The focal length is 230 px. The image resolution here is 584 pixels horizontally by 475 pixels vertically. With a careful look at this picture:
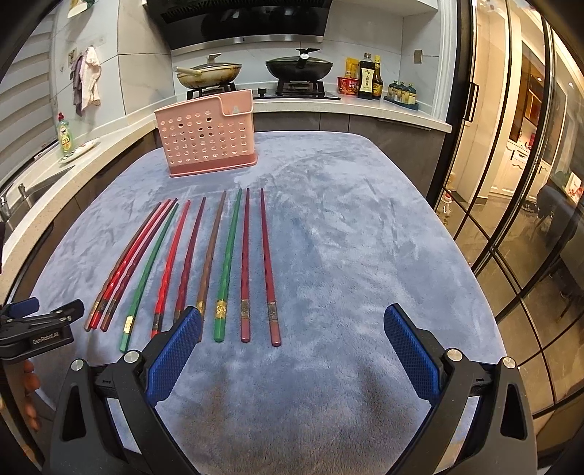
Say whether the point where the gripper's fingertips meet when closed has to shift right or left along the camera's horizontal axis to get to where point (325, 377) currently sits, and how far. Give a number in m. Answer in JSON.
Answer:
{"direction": "right", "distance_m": 0.023}

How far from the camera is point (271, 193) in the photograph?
32.8cm

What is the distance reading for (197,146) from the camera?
36.3 cm

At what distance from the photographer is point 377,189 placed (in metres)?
0.343

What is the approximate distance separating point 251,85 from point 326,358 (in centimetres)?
142.0

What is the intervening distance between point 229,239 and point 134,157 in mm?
670

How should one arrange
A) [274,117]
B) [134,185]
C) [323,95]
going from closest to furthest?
1. [134,185]
2. [274,117]
3. [323,95]

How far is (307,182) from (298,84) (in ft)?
2.833

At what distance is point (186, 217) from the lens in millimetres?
294

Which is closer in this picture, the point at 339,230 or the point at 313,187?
the point at 339,230

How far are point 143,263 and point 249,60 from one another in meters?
1.341

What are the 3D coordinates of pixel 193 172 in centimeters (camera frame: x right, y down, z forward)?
(-19.5, -14.2, 39.5)

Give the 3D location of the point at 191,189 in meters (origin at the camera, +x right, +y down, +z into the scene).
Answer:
(-0.175, -0.095, 0.351)

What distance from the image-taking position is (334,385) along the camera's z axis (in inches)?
5.64

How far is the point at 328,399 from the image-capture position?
5.33 inches

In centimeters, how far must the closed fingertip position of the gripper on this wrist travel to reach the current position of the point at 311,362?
6.1

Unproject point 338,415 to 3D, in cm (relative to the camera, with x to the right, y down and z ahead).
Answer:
(3.2, 12.1, 12.5)

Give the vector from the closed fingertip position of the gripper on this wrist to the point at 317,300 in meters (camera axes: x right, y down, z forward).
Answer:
(0.020, 0.013, 0.069)

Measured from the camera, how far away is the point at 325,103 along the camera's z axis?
727mm

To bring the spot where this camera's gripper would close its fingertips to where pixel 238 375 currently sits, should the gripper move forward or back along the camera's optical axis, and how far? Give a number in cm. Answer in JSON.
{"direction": "forward", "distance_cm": 2.0}

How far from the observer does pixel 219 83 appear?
2.645 feet

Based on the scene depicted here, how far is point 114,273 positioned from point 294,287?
22.6 centimetres

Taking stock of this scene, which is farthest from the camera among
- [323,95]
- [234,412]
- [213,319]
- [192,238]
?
[323,95]

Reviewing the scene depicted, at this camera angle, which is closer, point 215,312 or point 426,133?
point 215,312

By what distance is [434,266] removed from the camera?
225mm

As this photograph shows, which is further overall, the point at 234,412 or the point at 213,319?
the point at 213,319

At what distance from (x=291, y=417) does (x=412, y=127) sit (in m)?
1.066
